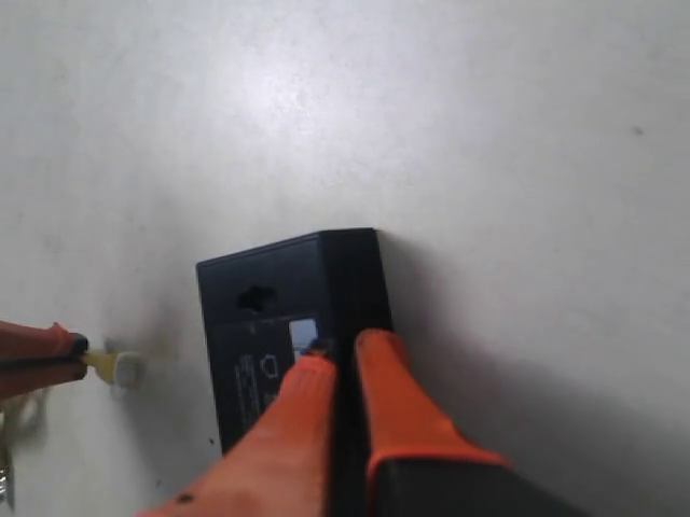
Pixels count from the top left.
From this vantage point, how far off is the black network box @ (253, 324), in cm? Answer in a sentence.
The z-distance from the camera to the black network box @ (253, 324) is 13.1 centimetres.

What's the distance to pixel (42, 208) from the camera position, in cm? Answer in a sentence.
The distance between the lens and pixel (42, 208) is 28.0 centimetres.

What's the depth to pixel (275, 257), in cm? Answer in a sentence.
The distance from the camera to pixel (275, 257) is 12.6 centimetres.

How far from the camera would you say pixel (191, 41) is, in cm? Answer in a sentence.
In this image, the depth of pixel (191, 41) is roughly 19.0 centimetres.

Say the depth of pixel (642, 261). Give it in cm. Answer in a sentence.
From the lens, pixel (642, 261) is about 10.2 centimetres away.

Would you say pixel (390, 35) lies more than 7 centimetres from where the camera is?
Yes

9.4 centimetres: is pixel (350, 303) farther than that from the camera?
Yes

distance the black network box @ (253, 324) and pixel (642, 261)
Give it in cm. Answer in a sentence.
As the crow flies, the black network box @ (253, 324) to pixel (642, 261) is 8.6 centimetres.

